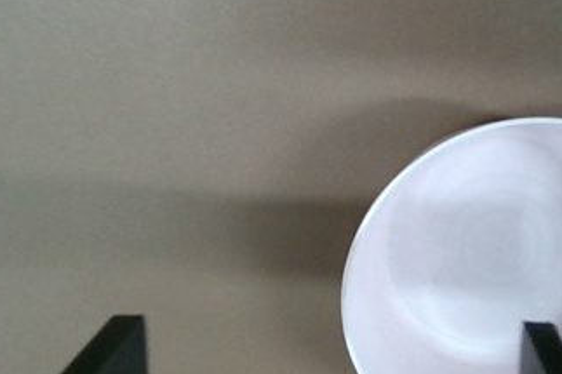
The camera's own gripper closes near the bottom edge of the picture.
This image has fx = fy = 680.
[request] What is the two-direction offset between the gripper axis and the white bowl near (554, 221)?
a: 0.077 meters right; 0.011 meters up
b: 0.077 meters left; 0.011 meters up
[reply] a
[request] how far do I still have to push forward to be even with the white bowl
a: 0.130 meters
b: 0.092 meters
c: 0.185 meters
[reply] b
